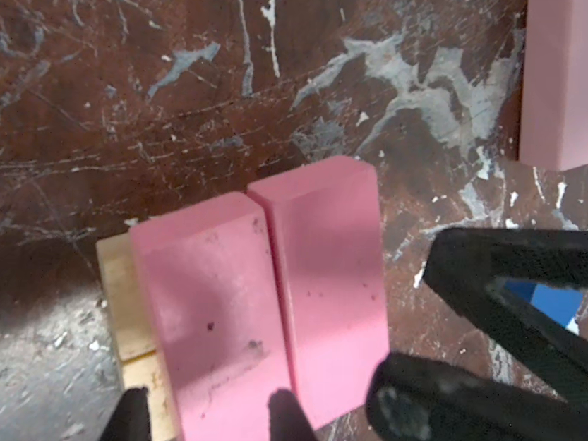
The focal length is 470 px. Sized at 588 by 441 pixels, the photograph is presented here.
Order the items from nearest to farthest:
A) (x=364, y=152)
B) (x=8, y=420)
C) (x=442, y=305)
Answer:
(x=8, y=420)
(x=364, y=152)
(x=442, y=305)

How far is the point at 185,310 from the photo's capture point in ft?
0.337

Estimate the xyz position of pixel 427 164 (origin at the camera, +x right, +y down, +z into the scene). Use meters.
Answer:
(0.044, -0.019, 0.169)

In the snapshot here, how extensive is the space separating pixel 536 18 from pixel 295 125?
0.096 m

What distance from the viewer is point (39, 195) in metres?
0.107

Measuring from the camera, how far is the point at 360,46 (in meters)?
0.142

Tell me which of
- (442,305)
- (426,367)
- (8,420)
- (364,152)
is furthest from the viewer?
(442,305)

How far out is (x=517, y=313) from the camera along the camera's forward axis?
0.122 m

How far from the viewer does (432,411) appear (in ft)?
0.291

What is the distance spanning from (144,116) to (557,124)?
0.459 feet

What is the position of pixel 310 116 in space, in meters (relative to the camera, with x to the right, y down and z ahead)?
(0.004, -0.029, 0.140)

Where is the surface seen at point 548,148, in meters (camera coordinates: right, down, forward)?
(0.086, -0.025, 0.180)

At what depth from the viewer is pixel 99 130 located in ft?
0.359

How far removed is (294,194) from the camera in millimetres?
111

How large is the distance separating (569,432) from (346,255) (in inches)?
2.14

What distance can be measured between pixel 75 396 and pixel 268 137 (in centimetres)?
8.4

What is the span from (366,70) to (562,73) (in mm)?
70

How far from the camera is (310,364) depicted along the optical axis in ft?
0.415

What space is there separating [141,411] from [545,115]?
0.522 feet

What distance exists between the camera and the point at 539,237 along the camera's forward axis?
113 mm

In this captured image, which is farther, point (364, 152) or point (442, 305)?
point (442, 305)

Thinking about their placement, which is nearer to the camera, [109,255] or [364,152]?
[109,255]

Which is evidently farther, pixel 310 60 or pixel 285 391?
pixel 310 60
